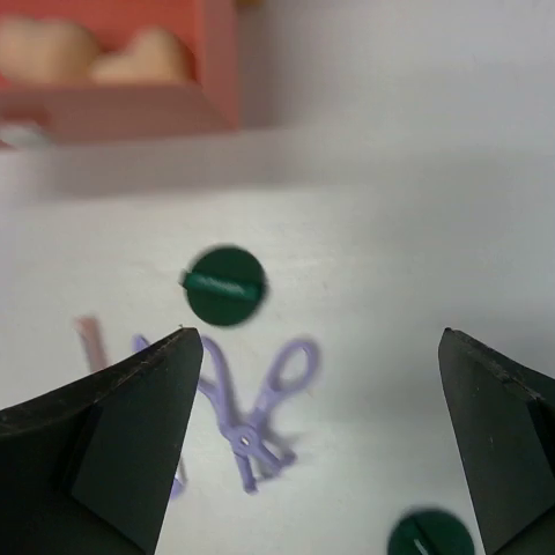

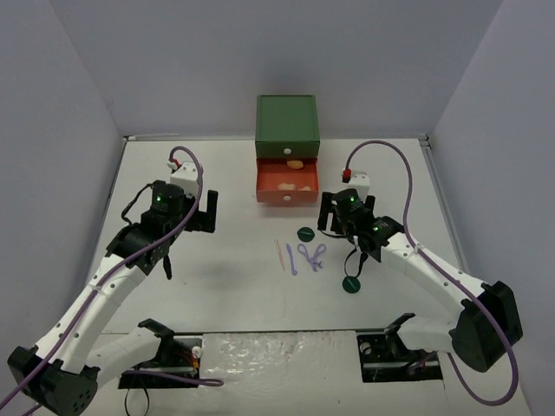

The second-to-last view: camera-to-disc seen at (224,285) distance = 0.290 meters
